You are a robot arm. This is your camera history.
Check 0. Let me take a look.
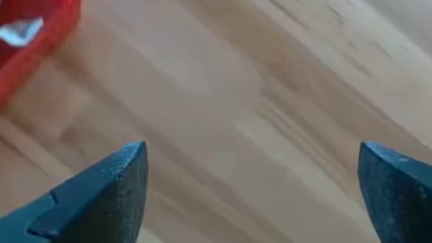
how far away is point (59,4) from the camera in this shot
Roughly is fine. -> approx. 25 cm
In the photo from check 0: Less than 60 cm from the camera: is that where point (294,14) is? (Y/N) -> Y
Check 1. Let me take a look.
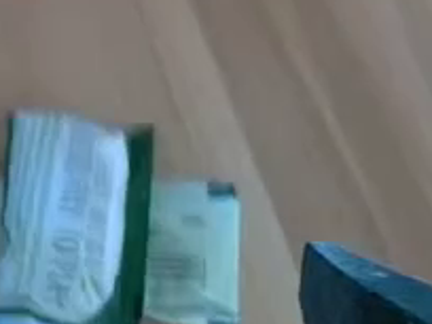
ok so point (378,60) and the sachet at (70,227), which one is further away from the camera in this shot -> point (378,60)
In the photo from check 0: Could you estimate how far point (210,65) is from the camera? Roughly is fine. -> approx. 27 cm
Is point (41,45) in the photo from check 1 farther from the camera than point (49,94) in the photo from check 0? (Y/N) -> N
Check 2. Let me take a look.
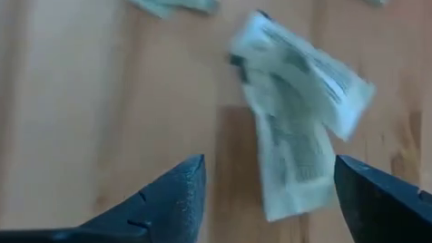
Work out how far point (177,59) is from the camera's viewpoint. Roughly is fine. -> approx. 13 cm
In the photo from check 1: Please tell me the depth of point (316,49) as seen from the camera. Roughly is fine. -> approx. 17 cm
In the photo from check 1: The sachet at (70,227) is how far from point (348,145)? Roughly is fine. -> approx. 7 cm
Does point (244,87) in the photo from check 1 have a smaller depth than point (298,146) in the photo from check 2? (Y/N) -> N
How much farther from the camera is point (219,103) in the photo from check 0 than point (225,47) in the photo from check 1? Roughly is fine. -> 11 cm
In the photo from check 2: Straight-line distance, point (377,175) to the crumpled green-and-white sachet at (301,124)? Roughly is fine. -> approx. 4 cm
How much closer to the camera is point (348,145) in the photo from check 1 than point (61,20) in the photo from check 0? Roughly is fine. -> 4 cm
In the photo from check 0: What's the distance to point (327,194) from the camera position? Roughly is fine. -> approx. 27 cm
